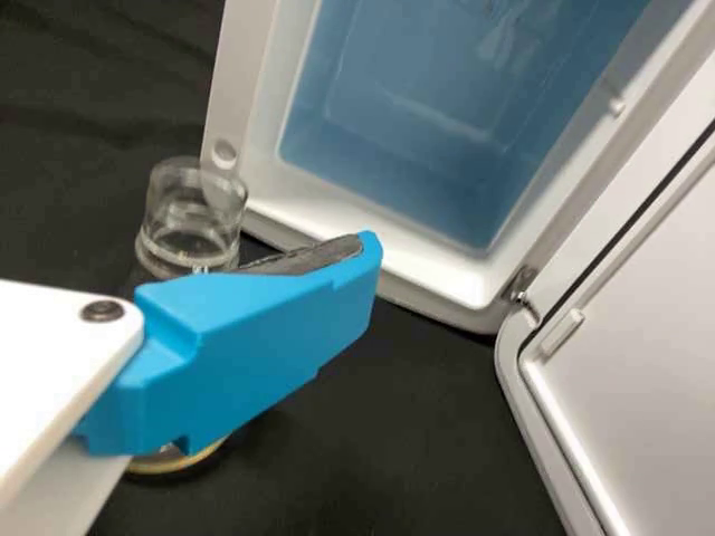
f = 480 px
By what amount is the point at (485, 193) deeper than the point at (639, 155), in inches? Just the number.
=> 9.2
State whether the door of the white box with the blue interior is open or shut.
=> The door of the white box is open.
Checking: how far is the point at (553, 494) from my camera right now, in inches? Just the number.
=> 11.5
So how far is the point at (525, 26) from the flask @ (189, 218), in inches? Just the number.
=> 15.3
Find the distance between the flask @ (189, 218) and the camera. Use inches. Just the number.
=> 6.9
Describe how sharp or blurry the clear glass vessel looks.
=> The clear glass vessel looks somewhat blurry.
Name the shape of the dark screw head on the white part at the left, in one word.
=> Round
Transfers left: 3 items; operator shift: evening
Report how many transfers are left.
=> There are 3 items left to transfer.
